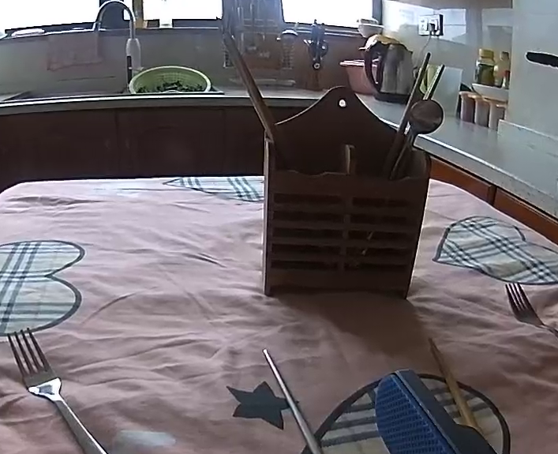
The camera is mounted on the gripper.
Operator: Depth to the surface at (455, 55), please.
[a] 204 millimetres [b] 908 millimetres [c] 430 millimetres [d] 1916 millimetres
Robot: [d] 1916 millimetres
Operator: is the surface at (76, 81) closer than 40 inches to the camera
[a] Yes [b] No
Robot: [b] No
